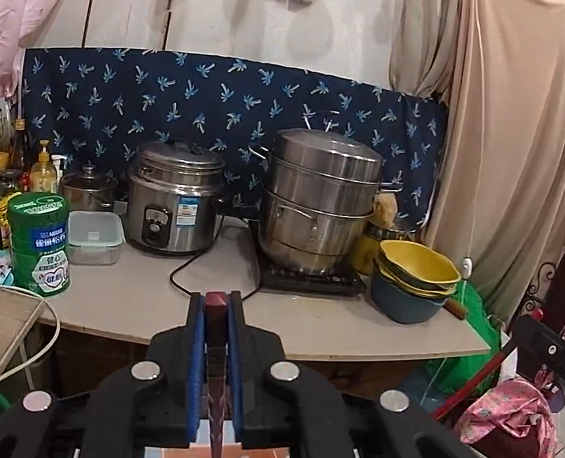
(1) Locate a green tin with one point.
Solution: (40, 242)
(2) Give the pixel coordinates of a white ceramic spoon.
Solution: No white ceramic spoon in this image
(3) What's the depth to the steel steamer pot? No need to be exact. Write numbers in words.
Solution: Seventy-nine centimetres
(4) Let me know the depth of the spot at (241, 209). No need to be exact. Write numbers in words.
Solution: One hundred nineteen centimetres
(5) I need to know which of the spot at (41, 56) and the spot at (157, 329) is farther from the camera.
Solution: The spot at (41, 56)
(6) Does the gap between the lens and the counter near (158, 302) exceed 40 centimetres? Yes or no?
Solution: Yes
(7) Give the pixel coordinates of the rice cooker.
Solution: (172, 204)
